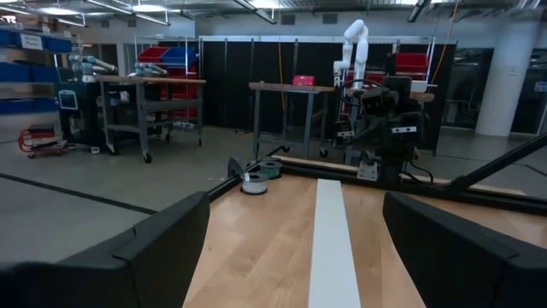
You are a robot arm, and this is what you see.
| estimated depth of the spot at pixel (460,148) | 394 cm |
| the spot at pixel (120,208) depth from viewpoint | 204 cm |
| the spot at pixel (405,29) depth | 477 cm |
